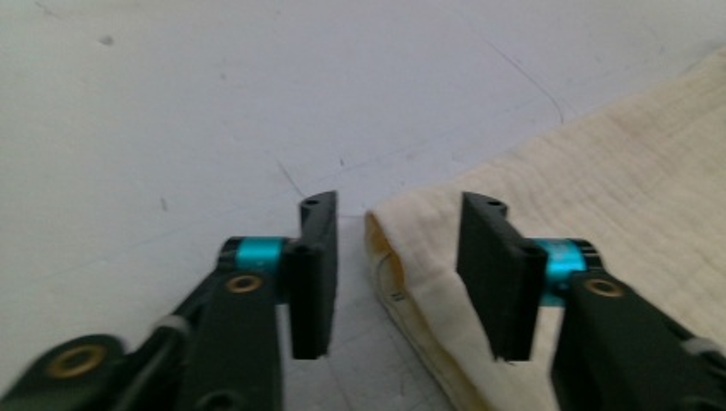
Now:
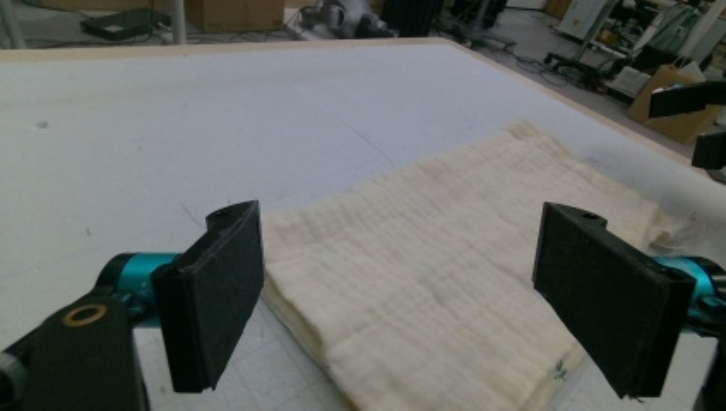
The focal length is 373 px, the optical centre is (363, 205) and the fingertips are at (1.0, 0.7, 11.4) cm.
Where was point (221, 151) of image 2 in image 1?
[326, 84]
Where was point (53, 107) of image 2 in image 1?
[119, 15]
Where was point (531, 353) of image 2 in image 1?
out of view
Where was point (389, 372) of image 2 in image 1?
out of view
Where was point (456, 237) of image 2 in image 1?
[680, 242]
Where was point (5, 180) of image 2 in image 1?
[67, 122]
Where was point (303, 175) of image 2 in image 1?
[441, 125]
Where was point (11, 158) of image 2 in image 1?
[72, 89]
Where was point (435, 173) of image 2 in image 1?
[637, 130]
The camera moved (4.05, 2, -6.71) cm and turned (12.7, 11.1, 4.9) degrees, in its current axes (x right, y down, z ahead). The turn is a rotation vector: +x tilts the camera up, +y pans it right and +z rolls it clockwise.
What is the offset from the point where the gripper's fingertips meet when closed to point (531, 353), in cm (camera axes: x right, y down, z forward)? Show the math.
Same point in image 1: out of view, so can't triangulate
Estimated depth ~ 17.7 cm
Right of the camera = (x - centre x) * depth / focal length = (531 - 363) * 17.7 / 373 = 8.0 cm
Down from the camera = (y - centre y) * depth / focal length = (353 - 205) * 17.7 / 373 = 7.0 cm
Offset = (right, down, depth) - fingertips = (8.0, 7.0, 17.7) - (1.0, 0.7, 11.4) = (7.0, 6.3, 6.3) cm
Between the fingers? no
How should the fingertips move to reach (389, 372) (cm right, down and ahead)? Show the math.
Same point in image 1: out of view, so can't triangulate
Estimated depth ~ 15.4 cm
Right of the camera = (x - centre x) * depth / focal length = (389 - 363) * 15.4 / 373 = 1.1 cm
Down from the camera = (y - centre y) * depth / focal length = (372 - 205) * 15.4 / 373 = 6.9 cm
Offset = (right, down, depth) - fingertips = (1.1, 6.9, 15.4) - (1.0, 0.7, 11.4) = (0.1, 6.2, 4.0) cm
Between the fingers? no
